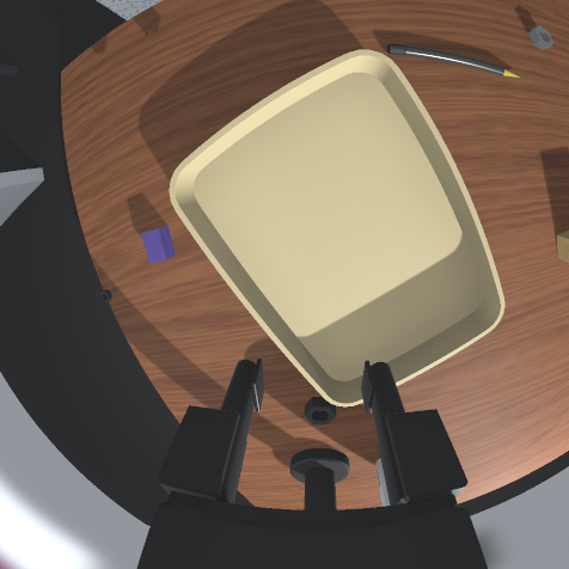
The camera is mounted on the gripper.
What side-to-side motion aligns the claw with the pen at pixel 448,59? -> 11.8 cm right.
How far does the hand need to go straight ahead to be even with the surface at 334,110? -> Roughly 12.5 cm.
Relative to where the hand is now, is the block at pixel 158,244 left or right? -> Left.
Is the arm lined up on the tray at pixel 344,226, give or take 2 cm? -> No.
Which way is the surface at 153,73 from the fingertips, left or right, and how far? -> 15.3 cm left.
